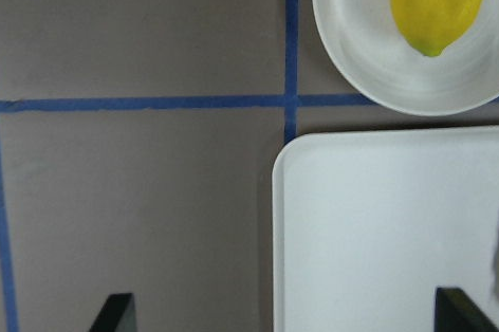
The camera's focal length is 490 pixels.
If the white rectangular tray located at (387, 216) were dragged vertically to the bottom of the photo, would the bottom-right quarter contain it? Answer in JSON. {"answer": "yes"}
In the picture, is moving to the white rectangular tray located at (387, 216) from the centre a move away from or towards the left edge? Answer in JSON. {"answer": "away from"}
